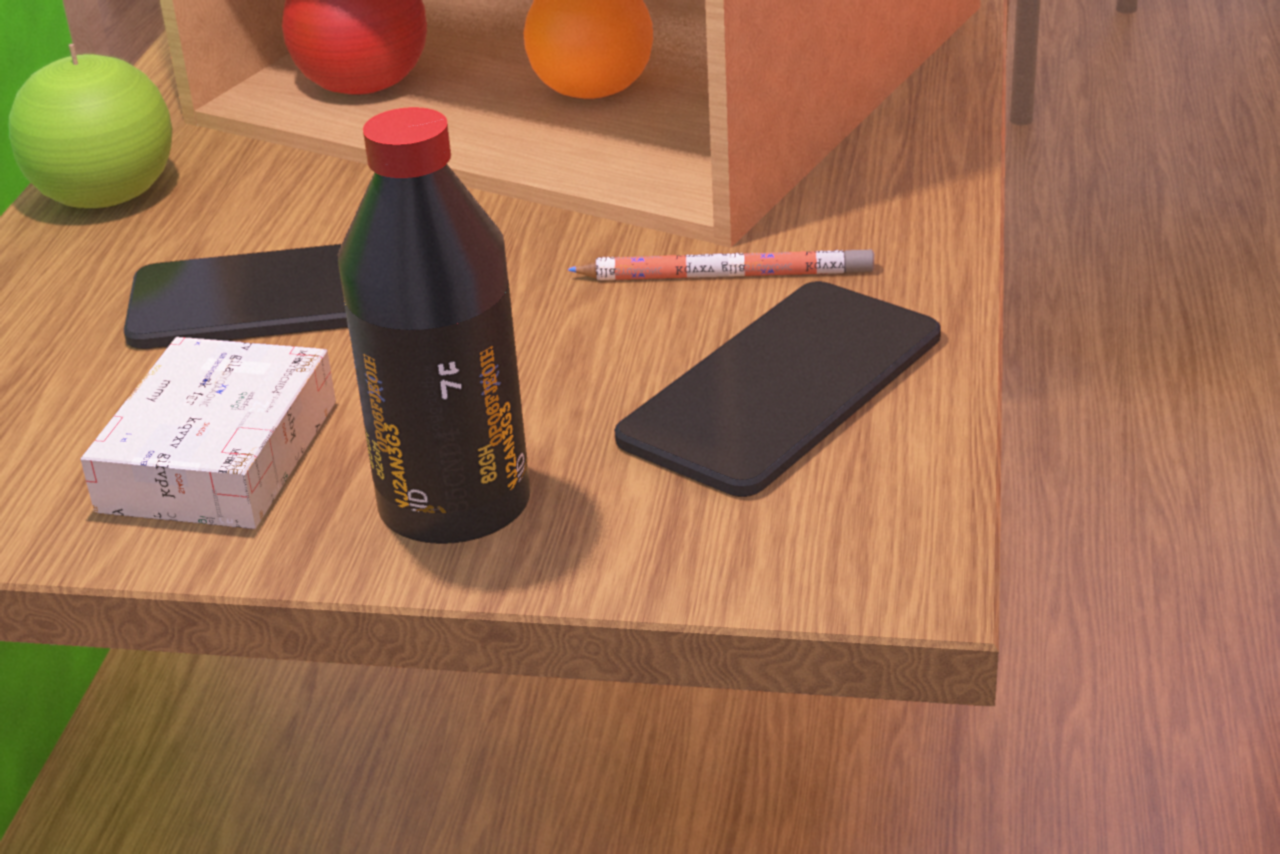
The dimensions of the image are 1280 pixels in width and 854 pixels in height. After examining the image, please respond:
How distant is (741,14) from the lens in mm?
891

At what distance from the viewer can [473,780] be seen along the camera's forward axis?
1.525 m

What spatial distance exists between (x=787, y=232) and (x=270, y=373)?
271 millimetres

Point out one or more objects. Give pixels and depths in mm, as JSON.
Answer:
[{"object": "box", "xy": [210, 433], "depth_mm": 784}, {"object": "phone", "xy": [236, 297], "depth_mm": 912}]

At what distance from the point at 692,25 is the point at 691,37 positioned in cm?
1.7

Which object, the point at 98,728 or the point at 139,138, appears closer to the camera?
the point at 139,138

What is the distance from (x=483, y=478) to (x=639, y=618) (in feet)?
0.275

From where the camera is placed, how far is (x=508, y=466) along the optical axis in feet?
2.484

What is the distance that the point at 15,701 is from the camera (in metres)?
1.512

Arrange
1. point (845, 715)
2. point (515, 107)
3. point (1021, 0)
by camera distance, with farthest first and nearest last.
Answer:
point (1021, 0), point (845, 715), point (515, 107)

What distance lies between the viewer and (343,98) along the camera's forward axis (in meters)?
1.086

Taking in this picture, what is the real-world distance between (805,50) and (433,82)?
238 millimetres

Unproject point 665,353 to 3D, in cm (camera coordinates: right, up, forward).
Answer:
(1.1, 3.2, 86.7)

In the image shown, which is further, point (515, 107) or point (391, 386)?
point (515, 107)

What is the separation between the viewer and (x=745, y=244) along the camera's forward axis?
945mm

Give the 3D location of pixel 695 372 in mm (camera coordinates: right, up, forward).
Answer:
(24, 23, 838)

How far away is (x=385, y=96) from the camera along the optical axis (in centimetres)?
108.5

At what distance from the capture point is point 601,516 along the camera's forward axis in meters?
0.771
